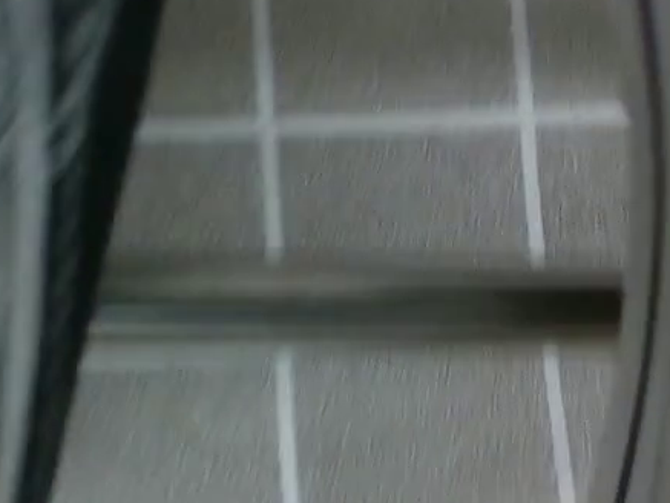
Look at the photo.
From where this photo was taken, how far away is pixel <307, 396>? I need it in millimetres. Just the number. 240
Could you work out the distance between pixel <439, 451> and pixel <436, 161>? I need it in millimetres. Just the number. 52
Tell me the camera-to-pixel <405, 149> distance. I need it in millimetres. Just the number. 254
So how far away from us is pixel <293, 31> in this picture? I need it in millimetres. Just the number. 255
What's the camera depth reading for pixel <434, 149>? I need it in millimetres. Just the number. 256
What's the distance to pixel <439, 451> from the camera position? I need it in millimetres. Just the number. 243
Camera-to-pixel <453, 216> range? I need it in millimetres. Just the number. 253
